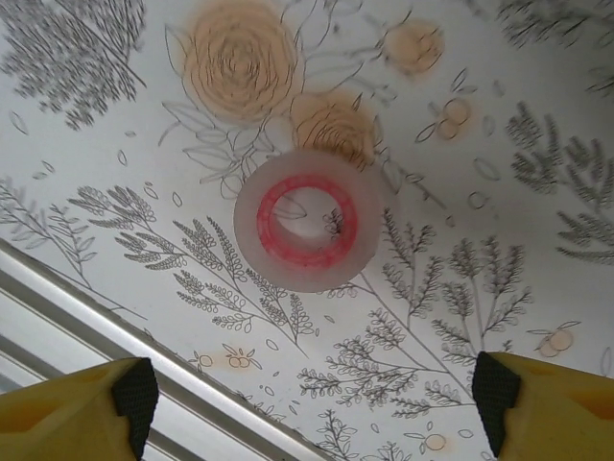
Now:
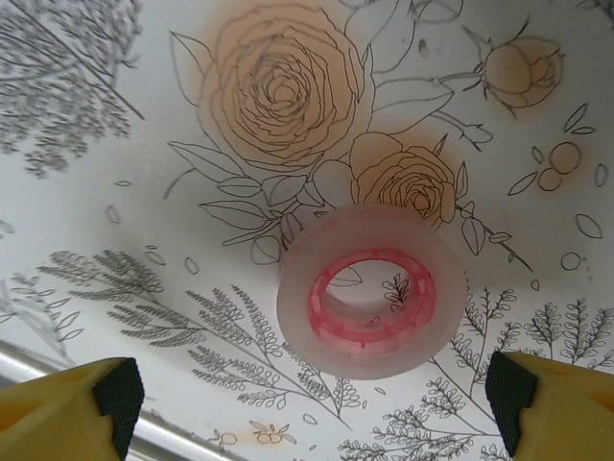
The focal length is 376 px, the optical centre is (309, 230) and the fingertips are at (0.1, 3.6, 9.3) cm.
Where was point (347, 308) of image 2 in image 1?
[295, 237]
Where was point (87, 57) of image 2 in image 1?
[111, 44]
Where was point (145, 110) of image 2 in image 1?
[147, 81]
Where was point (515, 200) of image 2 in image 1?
[422, 146]
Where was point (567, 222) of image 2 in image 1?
[468, 165]
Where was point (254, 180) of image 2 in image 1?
[222, 131]
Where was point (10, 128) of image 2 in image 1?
[58, 94]
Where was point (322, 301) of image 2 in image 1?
[271, 225]
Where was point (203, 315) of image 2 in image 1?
[185, 242]
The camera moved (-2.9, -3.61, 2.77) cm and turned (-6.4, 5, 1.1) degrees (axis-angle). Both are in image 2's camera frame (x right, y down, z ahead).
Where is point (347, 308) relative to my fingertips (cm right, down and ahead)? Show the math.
Same point in image 1: (295, 237)
Lens distortion: small
Corrected for the turn = (295, 237) rotated by (6.4, -5, -1.1) degrees = (262, 195)
Disparity in y = 195 - 308 = -113 px
Pixels from centre = 195 - 230 = -35 px
Depth = (focal length * move down - pixels from centre * move ahead) / disparity = (376 * (-3.61) - (-35) * 2.77) / (-113) = (-1357.36 - (-96.95)) / (-113) = -1260.41 / (-113) = 11.2 cm
Right of the camera = (x - centre x) * depth / focal length = (347 - 309) * 11.2 / 376 = 1.1 cm
Down from the camera = (y - centre y) * depth / focal length = (308 - 230) * 11.2 / 376 = 2.3 cm
Offset = (right, down, depth) - fingertips = (1.1, 2.3, 11.2) - (0.1, 3.6, 9.3) = (1.0, -1.3, 1.9) cm
Would the fingertips close on that exact spot? no
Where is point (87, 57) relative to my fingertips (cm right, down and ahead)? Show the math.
Same point in image 1: (111, 44)
Lens distortion: small
Corrected for the turn = (111, 44) rotated by (6.4, -5, -1.1) degrees = (47, -19)
Disparity in y = -19 - 57 = -76 px
Pixels from centre = -19 - 230 = -249 px
Depth = (focal length * move down - pixels from centre * move ahead) / disparity = (376 * (-3.61) - (-249) * 2.77) / (-76) = (-1357.36 - (-689.73)) / (-76) = -667.63 / (-76) = 8.8 cm
Right of the camera = (x - centre x) * depth / focal length = (87 - 309) * 8.8 / 376 = -5.2 cm
Down from the camera = (y - centre y) * depth / focal length = (57 - 230) * 8.8 / 376 = -4.0 cm
Offset = (right, down, depth) - fingertips = (-5.2, -4.0, 8.8) - (0.1, 3.6, 9.3) = (-5.3, -7.6, -0.5) cm
Would the fingertips close on that exact spot? no
